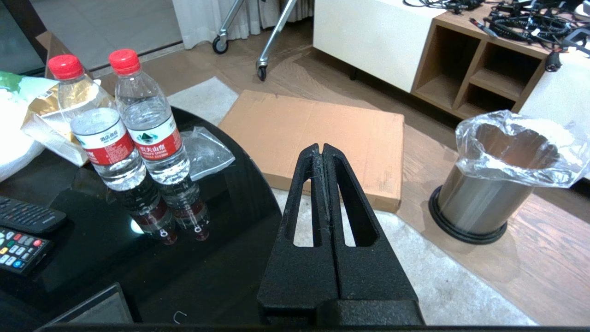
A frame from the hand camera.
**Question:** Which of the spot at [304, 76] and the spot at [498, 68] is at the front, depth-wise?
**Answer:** The spot at [498, 68], I think.

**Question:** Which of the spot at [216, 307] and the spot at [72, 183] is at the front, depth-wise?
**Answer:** The spot at [216, 307], I think.

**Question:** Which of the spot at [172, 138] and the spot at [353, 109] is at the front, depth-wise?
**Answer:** The spot at [172, 138], I think.

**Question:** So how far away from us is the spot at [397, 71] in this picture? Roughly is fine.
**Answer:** Looks like 1.27 meters.

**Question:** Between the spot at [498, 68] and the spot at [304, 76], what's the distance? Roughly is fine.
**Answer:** The distance is about 0.89 meters.

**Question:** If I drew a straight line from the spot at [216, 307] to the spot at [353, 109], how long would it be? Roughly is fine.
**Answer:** Straight line: 1.07 meters.

